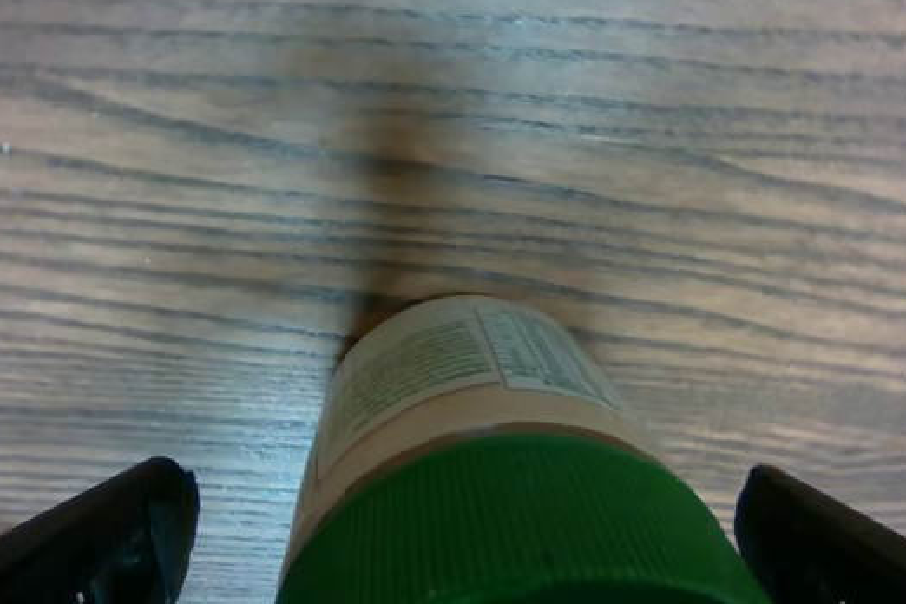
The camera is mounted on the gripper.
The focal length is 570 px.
Prompt: Which wording, farther from or closer to, turns 'the beige printed label located at (457, 370) is ___ the lens than the green ribbed cap located at (511, 521)' into a correct statement?
Response: farther from

Prompt: If this photo were turned upside down, which would then appear lower in it: the green ribbed cap located at (511, 521) or the beige printed label located at (457, 370)?
Response: the beige printed label

